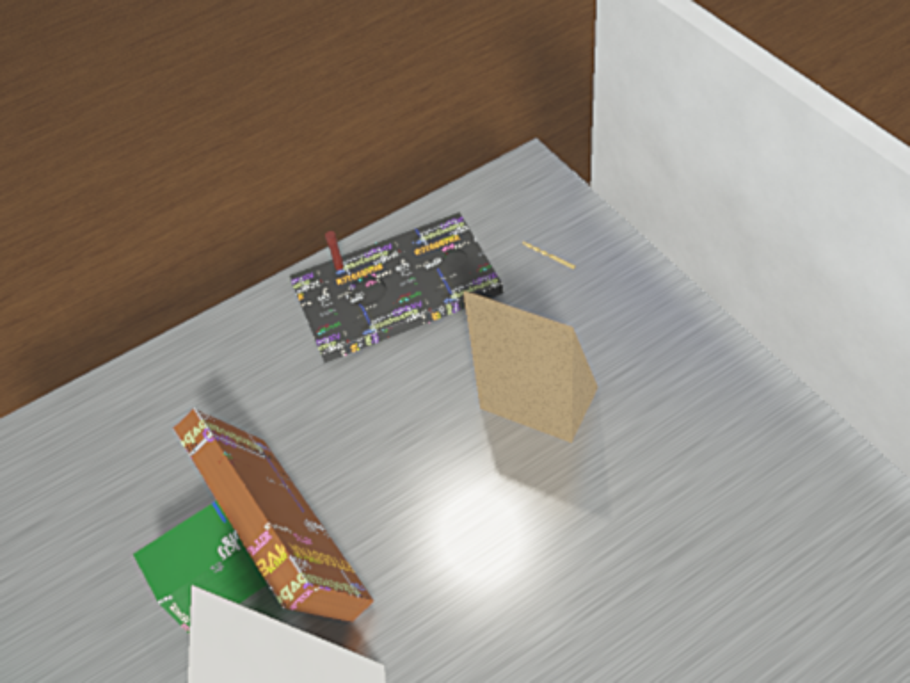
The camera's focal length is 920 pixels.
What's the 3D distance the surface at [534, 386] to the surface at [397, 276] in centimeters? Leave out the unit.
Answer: 19.6
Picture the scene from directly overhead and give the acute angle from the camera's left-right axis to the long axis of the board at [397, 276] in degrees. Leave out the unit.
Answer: 23
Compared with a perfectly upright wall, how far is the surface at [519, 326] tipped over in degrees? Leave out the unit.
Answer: 0
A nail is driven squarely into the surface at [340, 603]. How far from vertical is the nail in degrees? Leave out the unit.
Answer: 90
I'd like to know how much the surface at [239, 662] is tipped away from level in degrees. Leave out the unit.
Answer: 67
